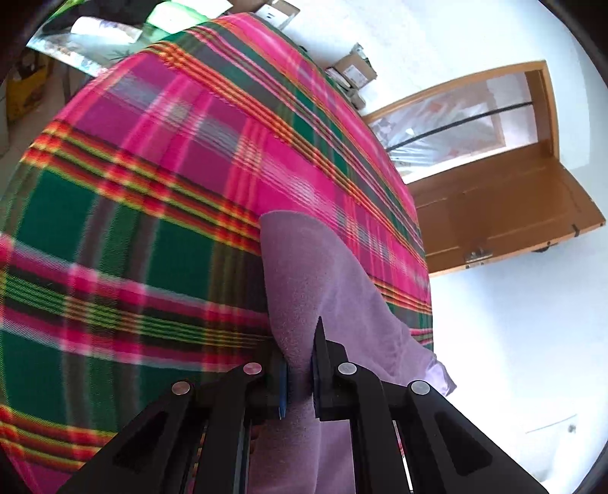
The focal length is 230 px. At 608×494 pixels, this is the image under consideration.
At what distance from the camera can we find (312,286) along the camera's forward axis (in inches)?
4.50

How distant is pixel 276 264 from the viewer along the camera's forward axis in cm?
11.8

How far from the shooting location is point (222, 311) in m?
0.126

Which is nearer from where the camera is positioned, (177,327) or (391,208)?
(177,327)

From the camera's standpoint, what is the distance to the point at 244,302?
0.458ft

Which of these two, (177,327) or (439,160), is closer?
(177,327)

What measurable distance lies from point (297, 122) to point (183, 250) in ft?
0.687

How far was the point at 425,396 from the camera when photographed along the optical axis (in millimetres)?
60

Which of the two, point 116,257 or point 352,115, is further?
point 352,115

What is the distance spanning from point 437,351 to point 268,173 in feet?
5.172

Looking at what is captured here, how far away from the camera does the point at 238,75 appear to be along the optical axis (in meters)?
0.177

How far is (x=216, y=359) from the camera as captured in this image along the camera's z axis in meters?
0.115

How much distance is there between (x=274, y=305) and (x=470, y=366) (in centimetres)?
158.5

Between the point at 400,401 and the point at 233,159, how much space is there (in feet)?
0.573

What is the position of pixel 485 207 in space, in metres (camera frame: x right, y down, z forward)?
(1.222, -0.362, 1.197)

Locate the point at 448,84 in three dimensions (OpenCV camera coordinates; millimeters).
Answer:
(863, -1048, 888)

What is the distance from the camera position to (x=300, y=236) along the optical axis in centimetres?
12.7

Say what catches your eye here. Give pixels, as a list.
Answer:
- open wooden door (505,213)
